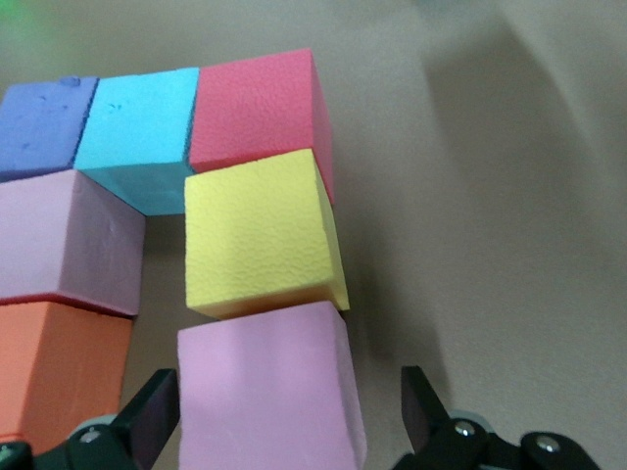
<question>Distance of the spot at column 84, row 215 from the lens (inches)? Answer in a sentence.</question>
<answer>Relative to the camera, the spot at column 84, row 215 sits at a depth of 7.4 inches.</answer>
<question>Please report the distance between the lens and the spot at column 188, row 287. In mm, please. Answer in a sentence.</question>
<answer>Along the camera's viewing axis, the spot at column 188, row 287 is 149 millimetres out.</answer>
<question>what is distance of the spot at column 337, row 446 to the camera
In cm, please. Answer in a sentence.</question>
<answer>The distance from the camera to the spot at column 337, row 446 is 12.1 centimetres.</answer>
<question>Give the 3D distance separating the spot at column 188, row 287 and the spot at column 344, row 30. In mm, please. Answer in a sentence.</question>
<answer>From the spot at column 188, row 287 to the spot at column 344, row 30 it is 221 millimetres.</answer>
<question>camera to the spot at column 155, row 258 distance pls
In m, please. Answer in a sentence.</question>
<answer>In this image, the depth of the spot at column 155, row 258 is roughly 0.230 metres.</answer>
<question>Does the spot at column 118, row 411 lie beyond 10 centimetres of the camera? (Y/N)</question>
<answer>Y.</answer>
